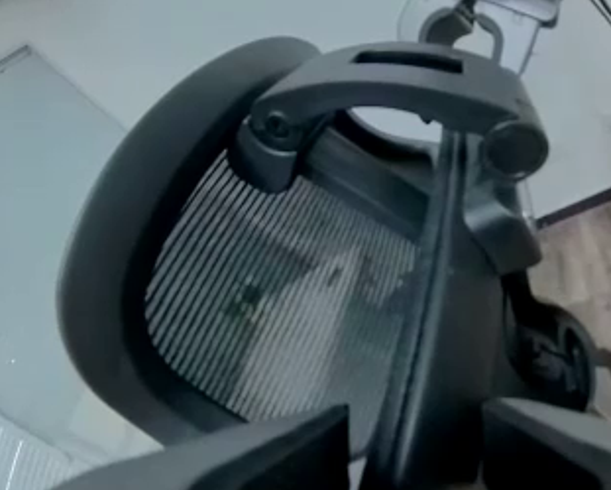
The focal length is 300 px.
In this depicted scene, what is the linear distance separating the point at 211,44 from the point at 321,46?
45.9 cm

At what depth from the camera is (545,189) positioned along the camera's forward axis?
0.897m

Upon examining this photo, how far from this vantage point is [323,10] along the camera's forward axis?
33.72 inches

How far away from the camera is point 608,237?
0.725 m

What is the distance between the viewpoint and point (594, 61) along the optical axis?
54.1cm

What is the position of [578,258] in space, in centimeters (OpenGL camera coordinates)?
(100.9, -4.1, -80.2)

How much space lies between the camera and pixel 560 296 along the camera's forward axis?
802 millimetres

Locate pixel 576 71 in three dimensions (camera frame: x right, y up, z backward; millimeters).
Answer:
(786, 575, -595)

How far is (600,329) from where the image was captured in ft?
2.019

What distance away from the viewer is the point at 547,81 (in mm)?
673

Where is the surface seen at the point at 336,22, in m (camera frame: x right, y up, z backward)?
(0.059, 0.731, -0.869)

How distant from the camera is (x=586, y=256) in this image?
776 millimetres

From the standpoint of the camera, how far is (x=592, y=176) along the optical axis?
2.482 feet
